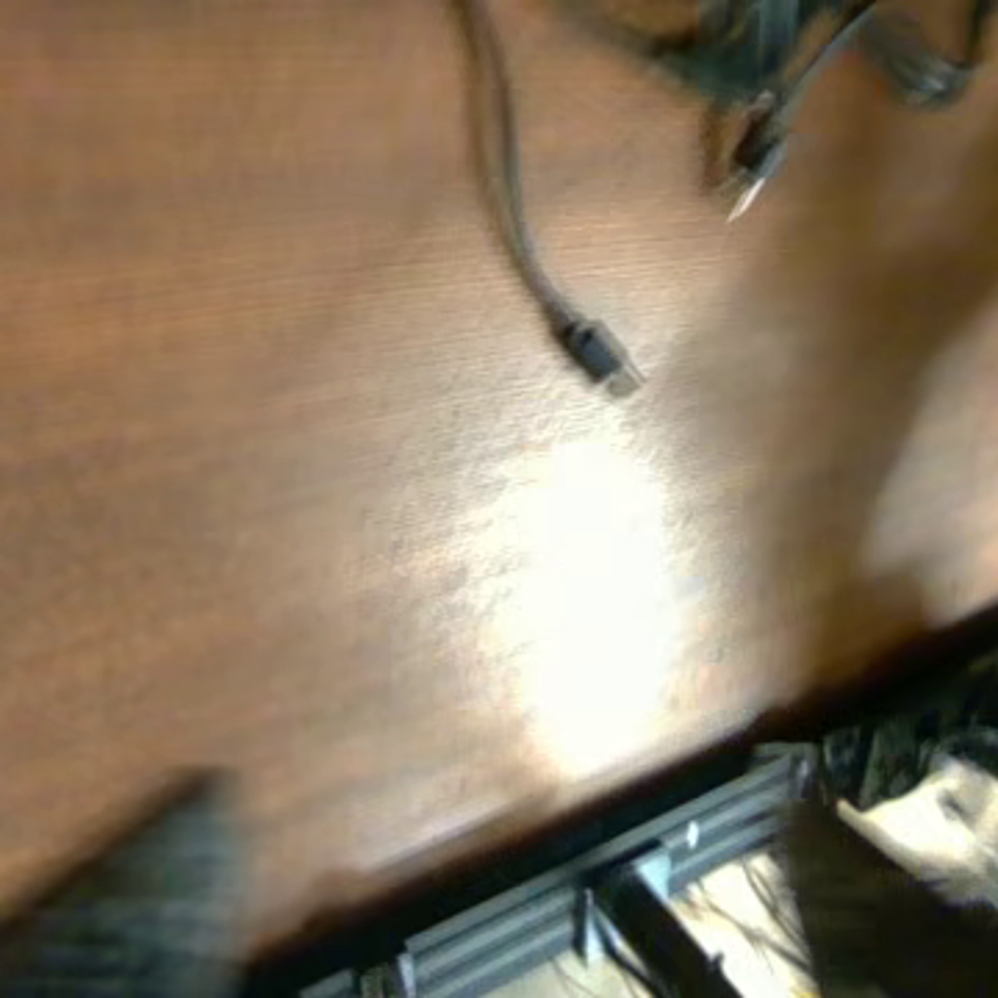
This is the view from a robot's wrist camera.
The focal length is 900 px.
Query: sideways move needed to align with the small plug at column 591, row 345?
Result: 2.3 cm to the right
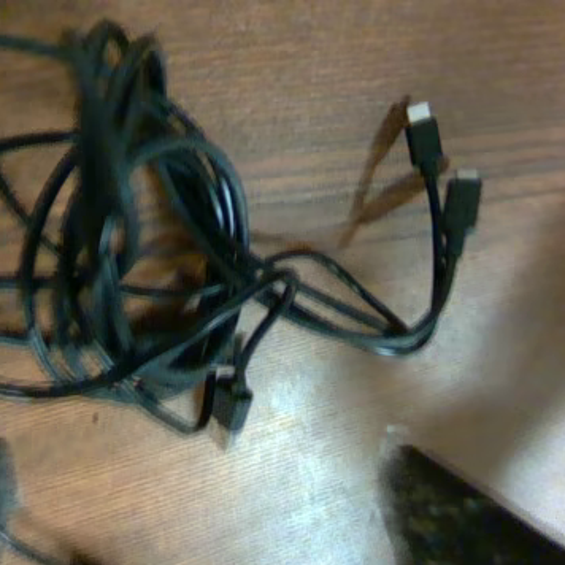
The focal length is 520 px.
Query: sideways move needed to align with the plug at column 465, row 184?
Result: 9.7 cm to the right
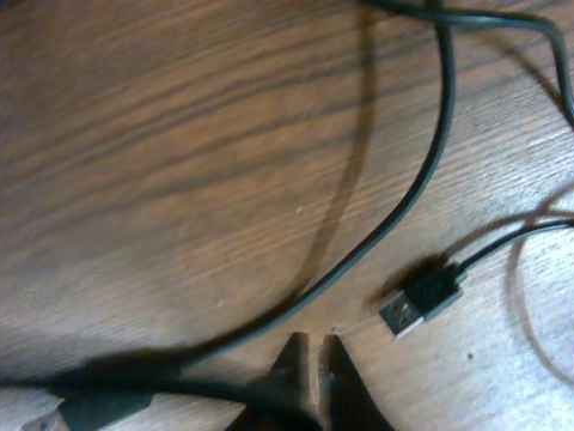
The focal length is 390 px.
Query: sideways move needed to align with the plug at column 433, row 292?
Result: 4.0 cm to the right
